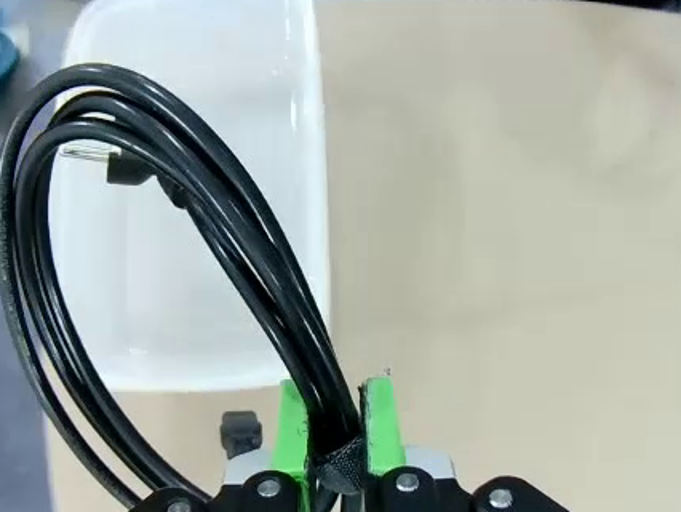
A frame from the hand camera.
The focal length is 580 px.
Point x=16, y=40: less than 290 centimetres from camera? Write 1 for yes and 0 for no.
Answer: 1
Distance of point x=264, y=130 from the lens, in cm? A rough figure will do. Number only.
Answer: 54
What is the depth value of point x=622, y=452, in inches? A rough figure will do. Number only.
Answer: 19
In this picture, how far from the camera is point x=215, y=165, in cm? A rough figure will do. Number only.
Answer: 13
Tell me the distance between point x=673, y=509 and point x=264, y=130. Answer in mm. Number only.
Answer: 545
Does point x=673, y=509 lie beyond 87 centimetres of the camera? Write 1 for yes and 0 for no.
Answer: 0
